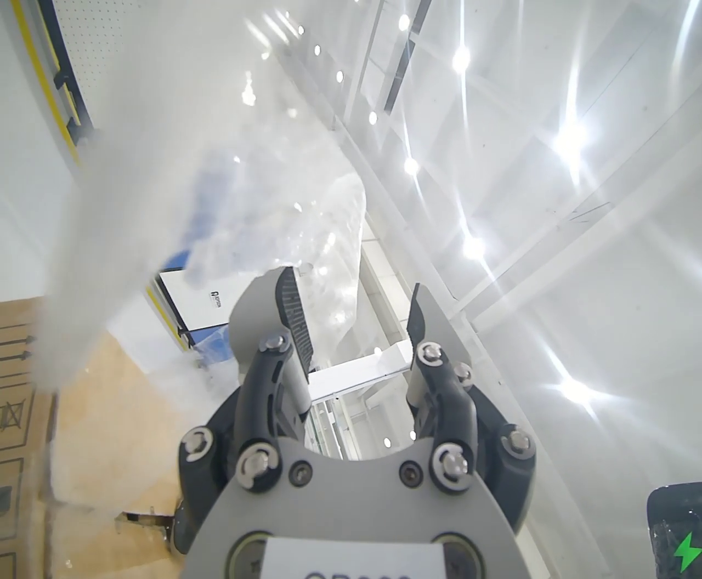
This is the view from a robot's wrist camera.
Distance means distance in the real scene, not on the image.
Euclidean the spot at pixel [485, 472]–the spot at pixel [495, 552]: 2.1 centimeters
the spot at pixel [160, 304] z distance from camera: 302.2 centimeters
range the spot at pixel [160, 314] to the spot at pixel [156, 344]: 44.2 centimeters
range to the spot at pixel [204, 441]: 6.7 centimeters
farther from lens, the spot at pixel [485, 472] or the spot at pixel [156, 344]: the spot at pixel [156, 344]
farther of the spot at pixel [160, 314] and the spot at pixel [517, 503]: the spot at pixel [160, 314]
real distance the spot at pixel [517, 503] to the spot at pixel [204, 441]: 8.1 centimeters
depth reading for the spot at pixel [495, 552]: 4.7 centimeters
